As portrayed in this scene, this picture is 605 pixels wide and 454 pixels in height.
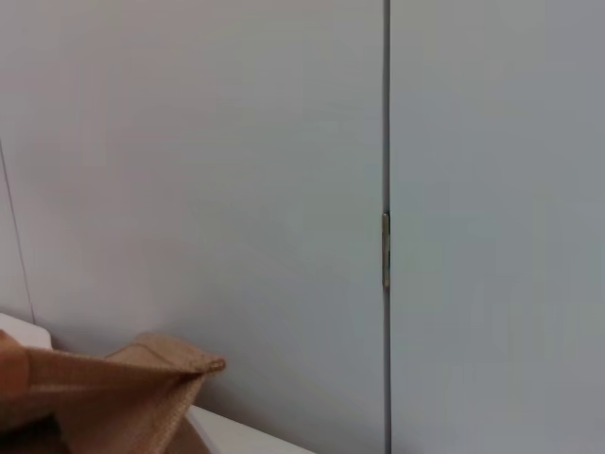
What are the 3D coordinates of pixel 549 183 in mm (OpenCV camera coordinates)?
(108, -20, 258)

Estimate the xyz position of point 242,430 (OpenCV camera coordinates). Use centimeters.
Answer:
(-4.7, 14.4, 41.0)

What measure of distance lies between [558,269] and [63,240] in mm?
423

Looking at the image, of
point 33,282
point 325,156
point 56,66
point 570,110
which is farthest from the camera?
point 33,282

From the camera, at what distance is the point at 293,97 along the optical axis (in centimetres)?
33.0

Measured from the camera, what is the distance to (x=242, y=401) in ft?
1.425

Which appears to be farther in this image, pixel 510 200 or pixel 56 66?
pixel 56 66

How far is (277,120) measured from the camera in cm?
34.1

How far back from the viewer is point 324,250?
347mm

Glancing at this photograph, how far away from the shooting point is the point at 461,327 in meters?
0.306

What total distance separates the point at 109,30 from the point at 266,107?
0.498 feet

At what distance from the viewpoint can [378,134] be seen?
303mm

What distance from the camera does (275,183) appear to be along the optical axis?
0.356 meters

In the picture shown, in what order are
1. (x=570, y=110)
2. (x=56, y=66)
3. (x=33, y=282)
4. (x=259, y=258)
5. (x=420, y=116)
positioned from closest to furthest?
(x=570, y=110), (x=420, y=116), (x=259, y=258), (x=56, y=66), (x=33, y=282)

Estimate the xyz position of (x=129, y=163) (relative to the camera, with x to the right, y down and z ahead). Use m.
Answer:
(-0.137, -0.050, 0.439)

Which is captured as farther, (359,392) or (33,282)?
(33,282)

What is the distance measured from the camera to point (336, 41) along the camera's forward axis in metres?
0.303

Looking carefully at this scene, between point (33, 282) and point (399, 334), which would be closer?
point (399, 334)

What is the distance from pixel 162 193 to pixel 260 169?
0.335 feet

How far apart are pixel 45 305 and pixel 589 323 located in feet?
1.630

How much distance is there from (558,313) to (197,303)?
26.0 centimetres

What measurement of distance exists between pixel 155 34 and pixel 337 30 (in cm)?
14.7

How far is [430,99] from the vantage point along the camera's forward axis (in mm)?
280
